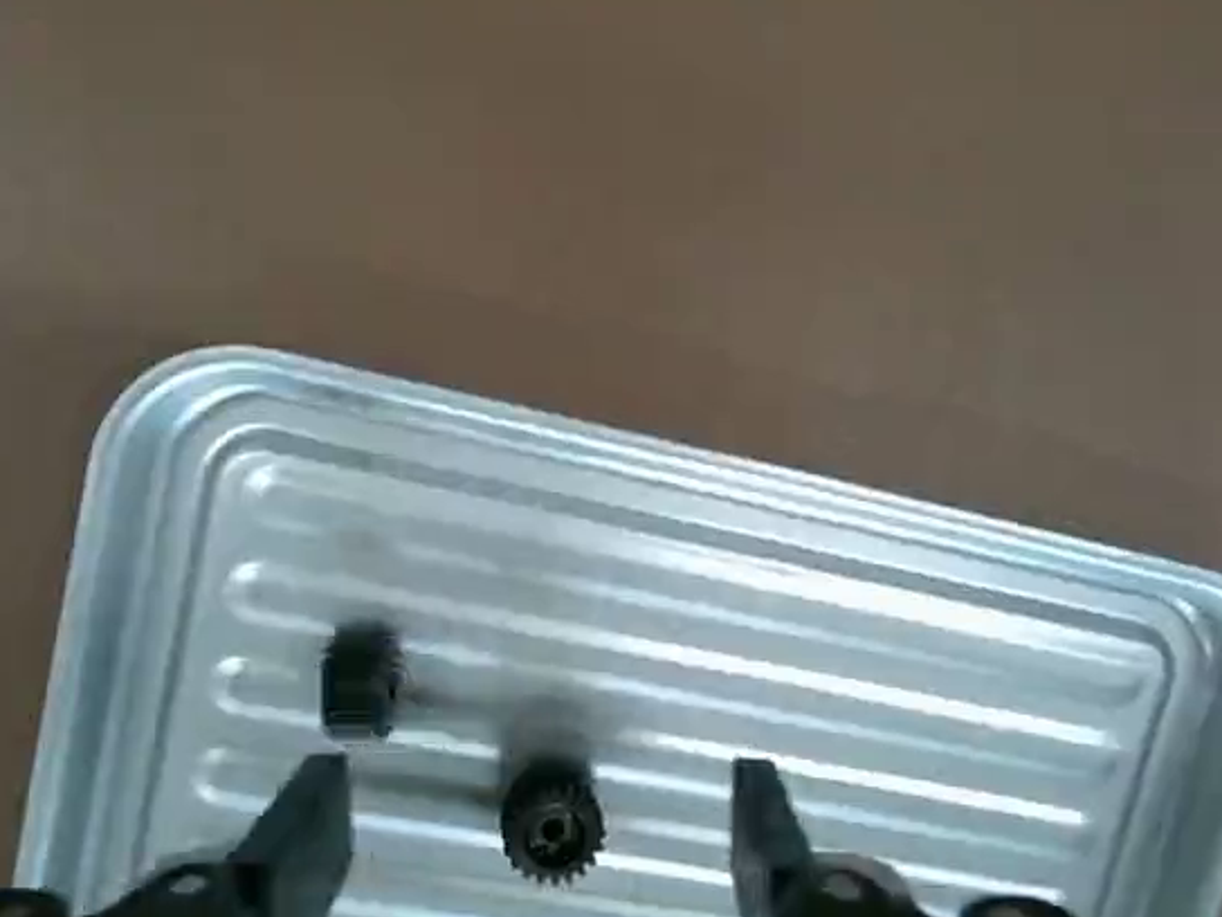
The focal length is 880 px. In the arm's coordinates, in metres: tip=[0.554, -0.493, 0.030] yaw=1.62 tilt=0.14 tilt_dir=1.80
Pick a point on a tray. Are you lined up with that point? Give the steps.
Tray: pixel (926, 630)
Where the gripper would land: (534, 726)
Gap right in the picture ~ 0.087 m
Gap up in the picture ~ 0.019 m
Picture right, in the arm's axes = (cos(yaw), sin(yaw)) = (cos(1.62), sin(1.62)) = (-0.049, 0.999)
Picture up, in the arm's axes = (-sin(yaw), cos(yaw)) = (-0.999, -0.049)
Move = gap right * picture right + gap up * picture up = 0.087 * (-0.049, 0.999) + 0.019 * (-0.999, -0.049) = (-0.023, 0.086) m
New position = tip + move = (0.554, -0.493) + (-0.023, 0.086) = (0.531, -0.407) m
Distance to move = sqrt((-0.023)**2 + 0.086**2) = 0.089 m
Lined up (within 0.02 m)? 0.089 >= 0.02, so no
